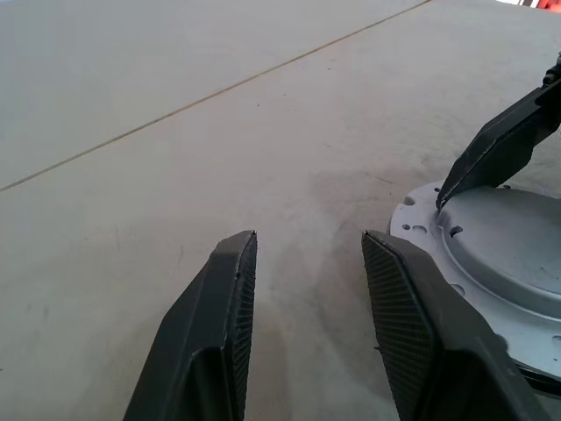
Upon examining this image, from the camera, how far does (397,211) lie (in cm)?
14.7

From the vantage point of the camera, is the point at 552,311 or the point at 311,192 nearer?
the point at 552,311

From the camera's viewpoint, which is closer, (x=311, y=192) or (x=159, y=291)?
(x=159, y=291)

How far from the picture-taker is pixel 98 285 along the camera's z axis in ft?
0.47

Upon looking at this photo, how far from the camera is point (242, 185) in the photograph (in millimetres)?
195

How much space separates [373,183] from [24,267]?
0.17m

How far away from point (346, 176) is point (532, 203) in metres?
0.09

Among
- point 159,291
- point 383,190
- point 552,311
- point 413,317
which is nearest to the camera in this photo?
point 413,317

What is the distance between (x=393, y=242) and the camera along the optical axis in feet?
0.31

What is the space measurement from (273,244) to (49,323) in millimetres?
95

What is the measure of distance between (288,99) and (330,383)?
20.8 centimetres

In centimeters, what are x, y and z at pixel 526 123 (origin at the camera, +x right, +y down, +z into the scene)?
(10.2, -3.7, 14.1)

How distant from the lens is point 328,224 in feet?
0.56

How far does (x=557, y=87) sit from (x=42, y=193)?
250 millimetres

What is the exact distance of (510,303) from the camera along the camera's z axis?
110mm

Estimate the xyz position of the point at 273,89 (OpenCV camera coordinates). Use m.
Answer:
(-0.006, -0.097, 0.274)

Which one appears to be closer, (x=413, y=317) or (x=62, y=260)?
(x=413, y=317)

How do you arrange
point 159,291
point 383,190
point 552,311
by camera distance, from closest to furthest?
point 552,311 < point 159,291 < point 383,190

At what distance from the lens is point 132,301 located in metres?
0.14

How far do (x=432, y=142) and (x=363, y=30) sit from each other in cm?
24.0

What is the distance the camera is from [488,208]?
136 millimetres

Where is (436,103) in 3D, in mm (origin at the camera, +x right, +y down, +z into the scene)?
(120, -84, 263)

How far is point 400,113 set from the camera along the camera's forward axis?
0.825ft
